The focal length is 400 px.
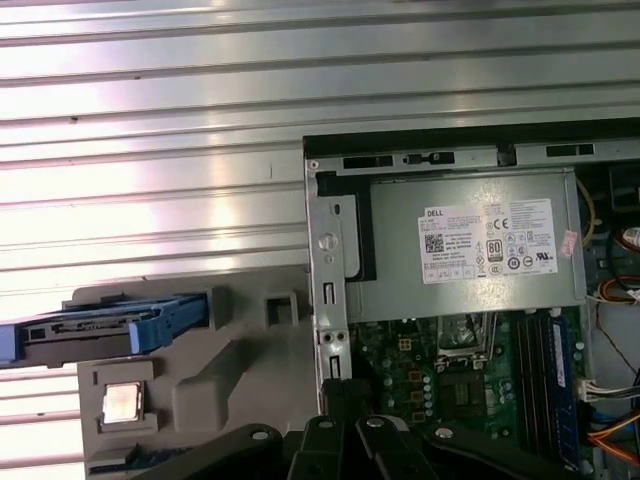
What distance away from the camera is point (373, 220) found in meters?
0.22

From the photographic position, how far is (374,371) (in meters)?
0.35

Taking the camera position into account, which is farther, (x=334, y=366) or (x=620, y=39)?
(x=620, y=39)

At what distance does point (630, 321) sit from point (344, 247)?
0.35 metres

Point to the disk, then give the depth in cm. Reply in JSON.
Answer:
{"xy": [101, 328], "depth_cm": 22.0}

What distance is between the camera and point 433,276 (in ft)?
0.72

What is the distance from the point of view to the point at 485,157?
0.704 feet

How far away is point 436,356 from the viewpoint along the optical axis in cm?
35.6

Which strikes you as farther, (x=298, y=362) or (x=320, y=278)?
(x=298, y=362)

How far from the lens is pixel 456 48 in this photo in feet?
1.28

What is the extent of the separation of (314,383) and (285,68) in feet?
0.99

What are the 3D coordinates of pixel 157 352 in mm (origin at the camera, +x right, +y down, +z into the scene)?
(-147, 99, 363)

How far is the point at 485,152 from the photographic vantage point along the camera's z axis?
21.4 centimetres

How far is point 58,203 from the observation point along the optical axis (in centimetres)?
37.7

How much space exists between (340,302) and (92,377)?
277 mm

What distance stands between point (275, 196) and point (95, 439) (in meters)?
0.28

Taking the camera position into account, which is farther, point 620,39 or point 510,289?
point 620,39

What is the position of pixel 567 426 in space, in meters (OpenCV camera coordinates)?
(0.216, 0.158, 0.340)
